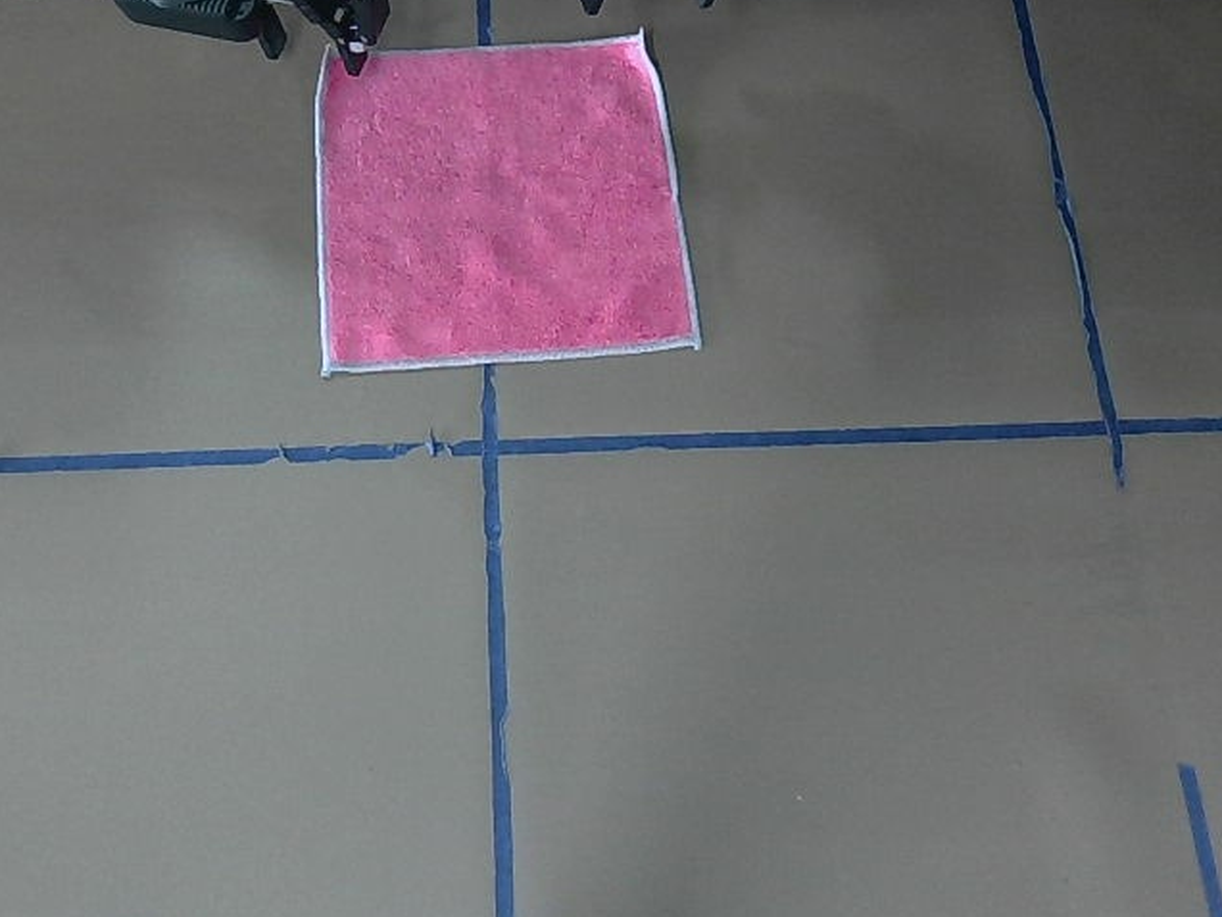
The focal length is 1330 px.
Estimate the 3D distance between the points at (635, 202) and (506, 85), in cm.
12.5
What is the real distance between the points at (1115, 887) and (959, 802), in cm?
9.3
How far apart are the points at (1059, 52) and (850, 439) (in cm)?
34.7
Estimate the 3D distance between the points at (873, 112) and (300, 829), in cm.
60.4
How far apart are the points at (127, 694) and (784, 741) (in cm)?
38.2
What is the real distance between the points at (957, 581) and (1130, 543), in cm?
11.5
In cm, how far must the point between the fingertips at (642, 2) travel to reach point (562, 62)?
10.5
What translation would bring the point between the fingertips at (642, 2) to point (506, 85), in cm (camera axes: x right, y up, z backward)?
-9.3, -4.2, -7.5
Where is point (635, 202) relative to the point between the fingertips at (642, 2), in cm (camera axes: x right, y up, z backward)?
-0.3, -12.6, -5.2
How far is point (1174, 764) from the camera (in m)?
0.775
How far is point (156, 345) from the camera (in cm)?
85.4
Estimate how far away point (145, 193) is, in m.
0.898
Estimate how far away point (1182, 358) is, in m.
0.879
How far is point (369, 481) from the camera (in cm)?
82.6
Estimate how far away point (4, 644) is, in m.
0.778
